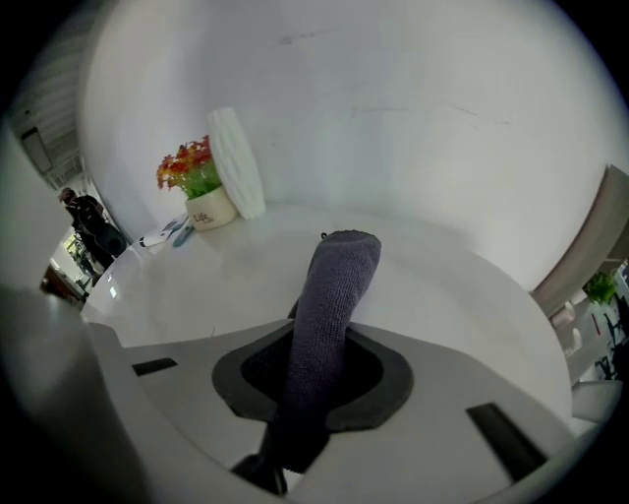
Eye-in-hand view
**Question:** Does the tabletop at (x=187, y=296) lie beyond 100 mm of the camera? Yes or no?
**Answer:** yes

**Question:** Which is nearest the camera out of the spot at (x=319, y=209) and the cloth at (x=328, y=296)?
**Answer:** cloth at (x=328, y=296)

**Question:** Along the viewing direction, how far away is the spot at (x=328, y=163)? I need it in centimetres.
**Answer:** 25.1

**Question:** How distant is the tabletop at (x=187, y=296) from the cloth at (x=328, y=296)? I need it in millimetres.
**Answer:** 204

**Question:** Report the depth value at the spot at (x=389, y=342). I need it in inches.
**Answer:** 2.6

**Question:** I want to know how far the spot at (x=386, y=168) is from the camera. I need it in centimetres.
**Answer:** 22.8

